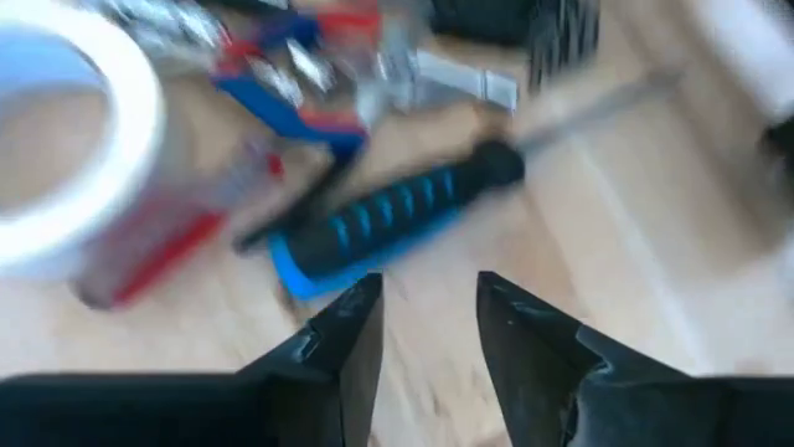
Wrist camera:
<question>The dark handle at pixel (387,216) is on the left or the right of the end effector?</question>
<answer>I'd say left.</answer>
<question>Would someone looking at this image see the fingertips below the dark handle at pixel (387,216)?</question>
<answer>Yes.</answer>
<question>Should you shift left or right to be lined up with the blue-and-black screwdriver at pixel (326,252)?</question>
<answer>From what I can see, left.</answer>
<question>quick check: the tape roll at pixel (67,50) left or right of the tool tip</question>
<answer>Easy: left.</answer>
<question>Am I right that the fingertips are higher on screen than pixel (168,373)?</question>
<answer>Yes.</answer>
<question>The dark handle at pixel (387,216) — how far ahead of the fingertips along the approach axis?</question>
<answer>Roughly 6 cm ahead of the tips.</answer>
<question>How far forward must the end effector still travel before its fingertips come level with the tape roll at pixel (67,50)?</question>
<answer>Close to 9 cm.</answer>
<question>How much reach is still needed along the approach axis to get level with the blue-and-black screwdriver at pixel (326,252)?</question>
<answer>5 cm forward.</answer>
